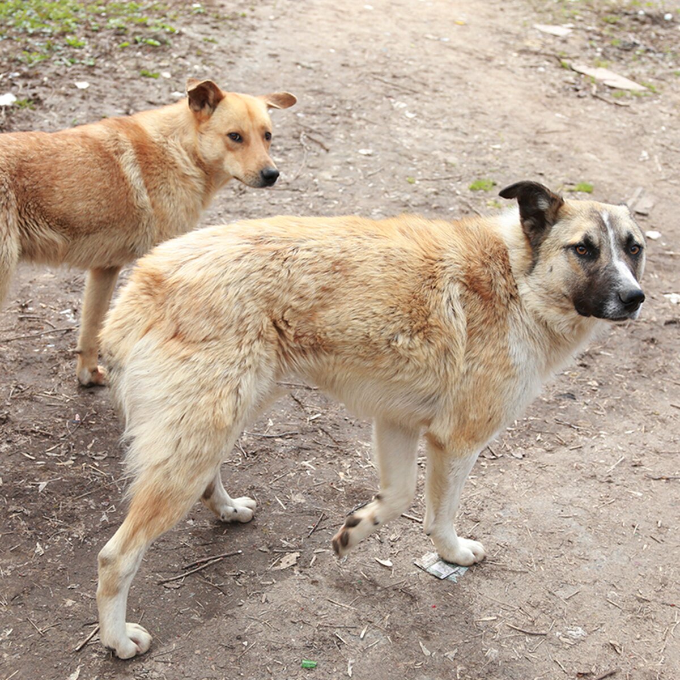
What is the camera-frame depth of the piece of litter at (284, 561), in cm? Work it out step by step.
Edge pixels: (272, 569), (300, 555)
True span across the view ≈ 16.0 cm
Apparent span = √((300 − 272)² + (569 − 555)²) = 31 px
Focal length ≈ 760 px
Depth = focal length × true span / apparent span = 760 × 16.0 / 31 = 392.3 cm
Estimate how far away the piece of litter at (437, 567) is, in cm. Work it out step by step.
Edge pixels: (419, 558), (460, 576)
True span across the view ≈ 22.8 cm
Apparent span = √((460 − 419)² + (576 − 558)²) = 45 px
Depth = focal length × true span / apparent span = 760 × 22.8 / 45 = 385.1 cm
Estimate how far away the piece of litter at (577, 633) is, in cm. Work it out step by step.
Edge pixels: (565, 633), (586, 633)
True span across the view ≈ 10.2 cm
Apparent span = 586 − 565 = 21 px
Depth = focal length × true span / apparent span = 760 × 10.2 / 21 = 369.1 cm
